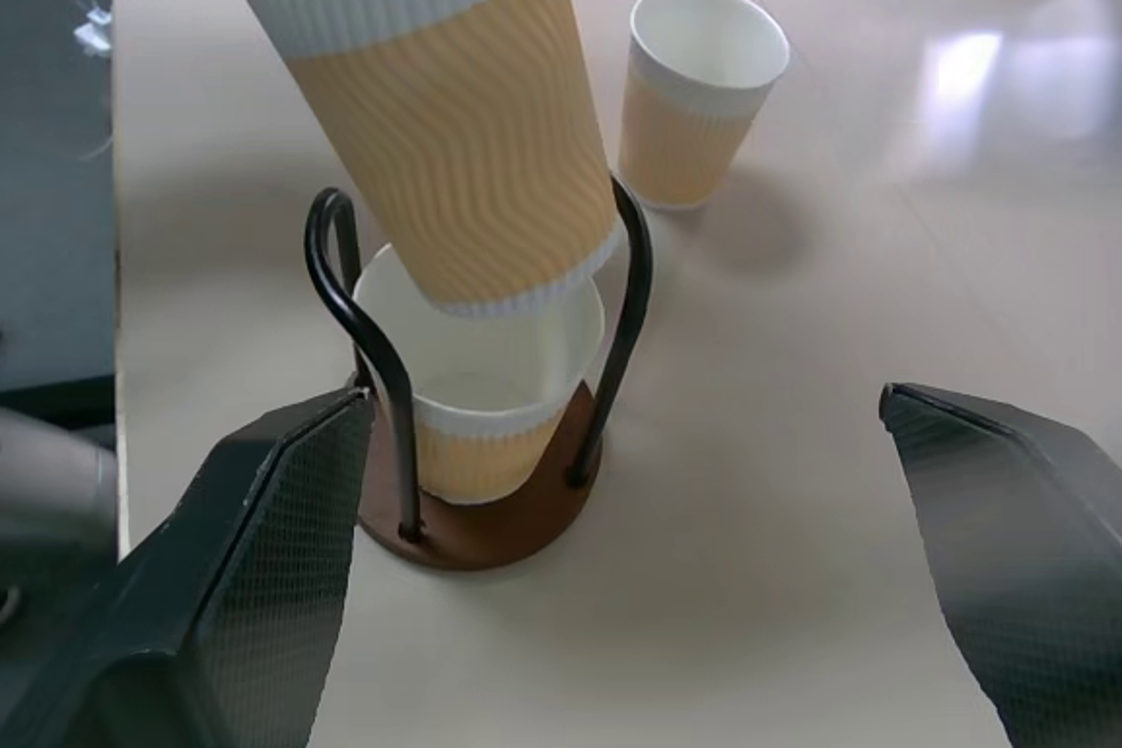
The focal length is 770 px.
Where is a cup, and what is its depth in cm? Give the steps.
Position in the image: (710, 53)
Opposite edges: (626, 92), (762, 104)
Span in pixels = √((762 - 626)² + (104 - 92)²) = 137 px
Physical span ≈ 6.0 cm
Distance from the camera = focal length · physical span / span in pixels = 770 · 6.0 / 137 = 33.7 cm
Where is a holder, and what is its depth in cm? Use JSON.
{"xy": [430, 533], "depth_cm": 27.8}
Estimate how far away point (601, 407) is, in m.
0.253
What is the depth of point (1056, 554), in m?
0.069
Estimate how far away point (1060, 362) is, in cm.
37.5
